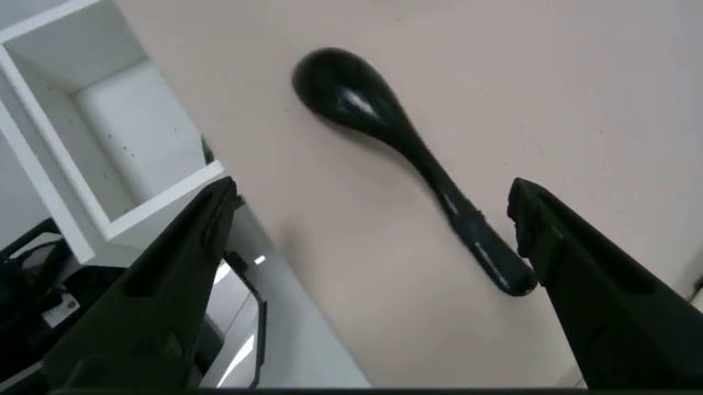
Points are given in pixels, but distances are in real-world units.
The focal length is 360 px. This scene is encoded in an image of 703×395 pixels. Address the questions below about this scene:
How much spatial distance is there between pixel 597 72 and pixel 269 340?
2.871 feet

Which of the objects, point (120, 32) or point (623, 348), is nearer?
point (623, 348)

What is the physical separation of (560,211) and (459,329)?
0.325 ft

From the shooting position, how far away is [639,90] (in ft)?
0.728

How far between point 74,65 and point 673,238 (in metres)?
0.745

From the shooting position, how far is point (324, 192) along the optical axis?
0.183 meters

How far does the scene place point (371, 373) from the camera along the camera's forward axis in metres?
0.167

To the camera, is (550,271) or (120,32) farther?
(120,32)

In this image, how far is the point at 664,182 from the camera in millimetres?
209

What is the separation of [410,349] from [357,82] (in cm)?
13.1

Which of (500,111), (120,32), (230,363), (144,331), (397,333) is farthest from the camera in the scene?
(230,363)

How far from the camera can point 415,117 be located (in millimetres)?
198

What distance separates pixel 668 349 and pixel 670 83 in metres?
0.247

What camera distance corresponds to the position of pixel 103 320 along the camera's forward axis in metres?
0.066

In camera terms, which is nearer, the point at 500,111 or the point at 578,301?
the point at 578,301

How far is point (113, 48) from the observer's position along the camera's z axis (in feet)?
1.858

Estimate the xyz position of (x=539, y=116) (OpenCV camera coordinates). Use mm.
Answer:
(113, -48, 208)

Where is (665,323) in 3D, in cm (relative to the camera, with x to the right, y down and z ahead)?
(5.9, 2.3, 6.5)

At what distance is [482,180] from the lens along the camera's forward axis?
194 mm

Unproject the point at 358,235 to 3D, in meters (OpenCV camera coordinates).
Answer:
(0.005, 0.019, 0.180)

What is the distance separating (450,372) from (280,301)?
0.782m

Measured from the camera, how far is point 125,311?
0.069m

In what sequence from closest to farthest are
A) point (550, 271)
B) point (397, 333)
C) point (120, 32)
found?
1. point (550, 271)
2. point (397, 333)
3. point (120, 32)
